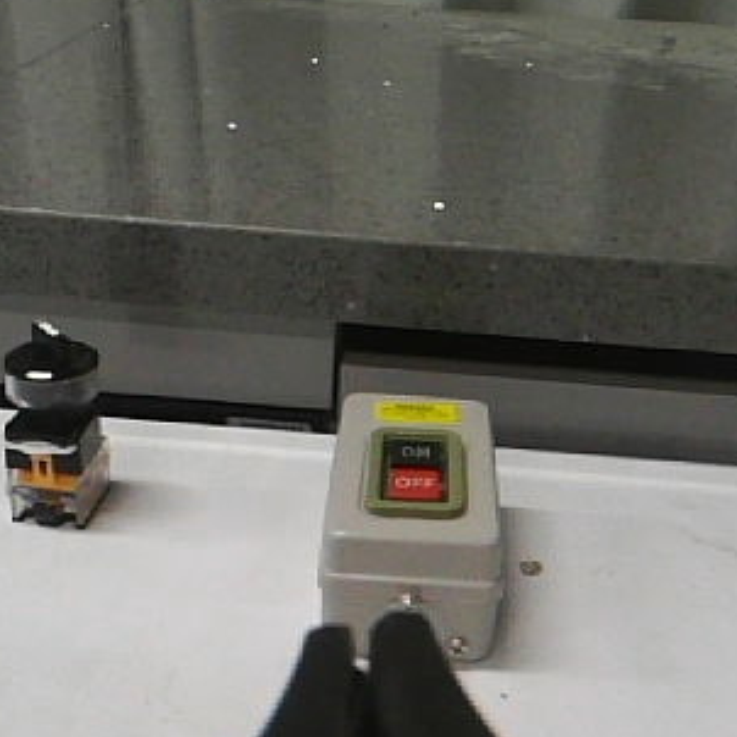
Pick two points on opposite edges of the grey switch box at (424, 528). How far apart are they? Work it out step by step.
Physical size ≈ 5.6 cm
Edge pixels: (324, 522), (501, 534)
Size in the image = √((501 - 324)² + (534 - 522)²) = 177 px
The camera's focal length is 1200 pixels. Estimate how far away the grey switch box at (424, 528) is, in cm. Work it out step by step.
Distance = focal length · physical size / size in the image = 1200 · 5.6 / 177 = 38.0 cm
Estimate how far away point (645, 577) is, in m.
0.447
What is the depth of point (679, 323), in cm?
48.9
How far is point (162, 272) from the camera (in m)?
0.499
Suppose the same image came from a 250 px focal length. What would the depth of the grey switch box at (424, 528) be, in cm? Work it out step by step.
Distance = focal length · physical size / size in the image = 250 · 5.6 / 177 = 7.9 cm
